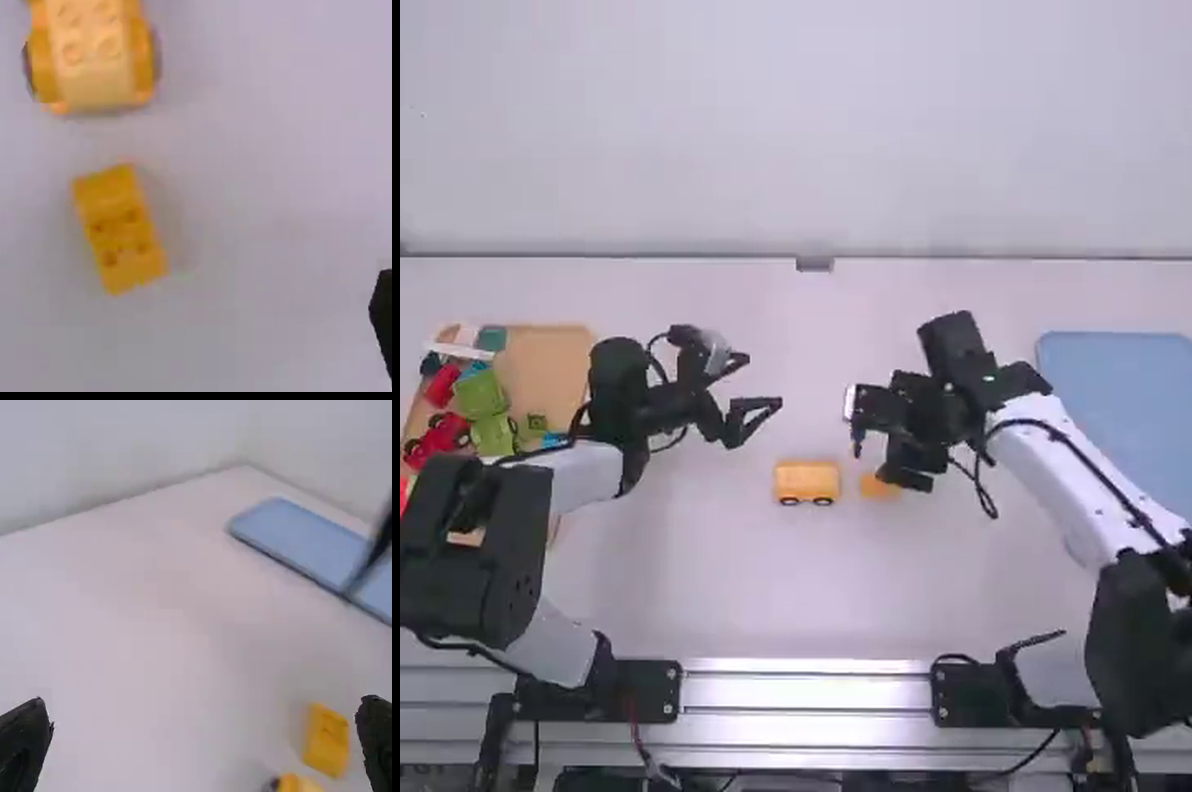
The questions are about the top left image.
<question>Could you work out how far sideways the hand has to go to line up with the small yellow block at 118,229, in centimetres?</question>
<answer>left by 2.6</answer>
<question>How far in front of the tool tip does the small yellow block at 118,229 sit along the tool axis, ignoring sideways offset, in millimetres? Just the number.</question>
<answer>93</answer>
